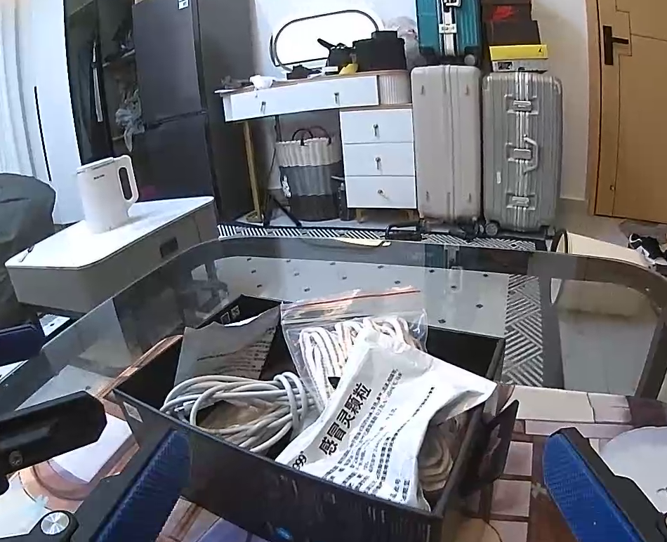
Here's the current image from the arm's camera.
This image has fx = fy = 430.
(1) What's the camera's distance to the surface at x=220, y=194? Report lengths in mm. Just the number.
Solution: 2313
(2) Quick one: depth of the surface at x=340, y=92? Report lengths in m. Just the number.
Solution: 1.871
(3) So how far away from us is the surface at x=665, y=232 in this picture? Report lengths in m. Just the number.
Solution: 1.769
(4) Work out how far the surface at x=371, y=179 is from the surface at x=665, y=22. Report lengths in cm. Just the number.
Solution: 184.1
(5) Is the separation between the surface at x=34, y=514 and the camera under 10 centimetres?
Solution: no
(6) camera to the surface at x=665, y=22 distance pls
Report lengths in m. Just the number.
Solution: 1.449
